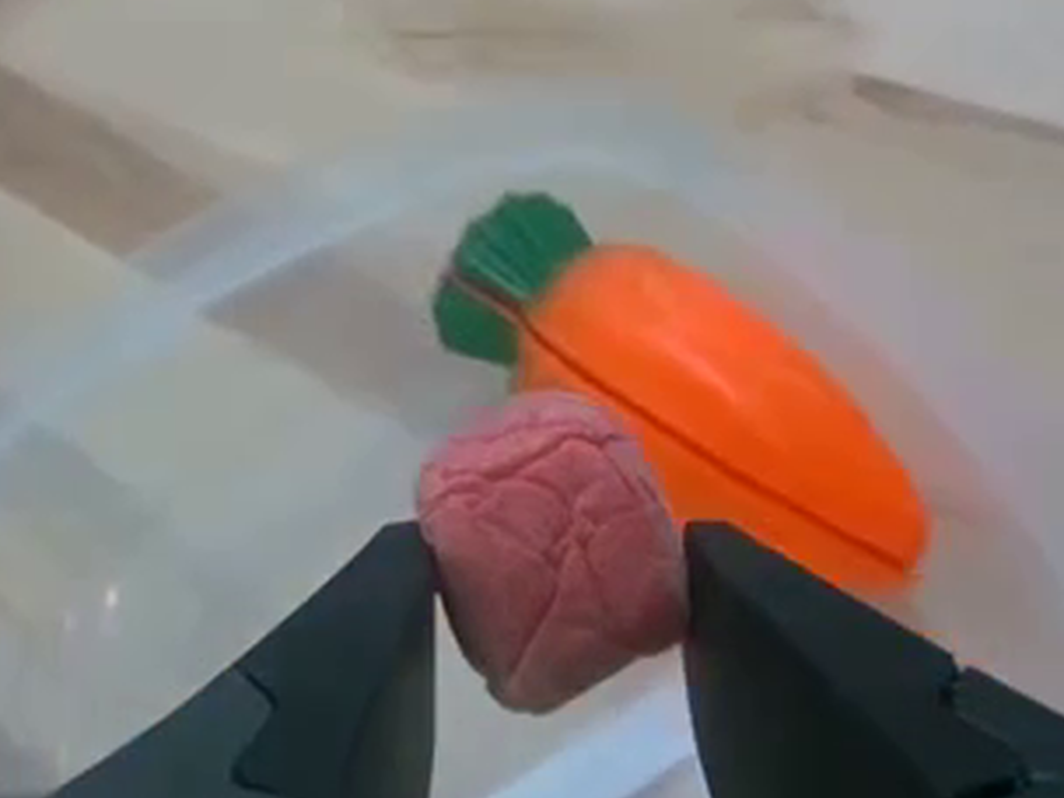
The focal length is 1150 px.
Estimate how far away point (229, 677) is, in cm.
7.3
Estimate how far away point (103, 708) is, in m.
0.21
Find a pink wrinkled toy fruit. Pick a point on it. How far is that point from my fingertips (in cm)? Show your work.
Where the fingertips would meet: pixel (565, 565), depth ≈ 10.9 cm
Pink wrinkled toy fruit: pixel (544, 519), depth ≈ 9.8 cm
Ahead = object depth - fingertip depth = 9.8 - 10.9 = -1.1 cm
Right of the fingertips ≈ -0.3 cm
Down from the fingertips ≈ -0.6 cm
Total distance = √(ahead² + right² + down²) = √((-1.1)² + (-0.3)² + (-0.6)²) = 1.3 cm
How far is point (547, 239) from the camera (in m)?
0.20
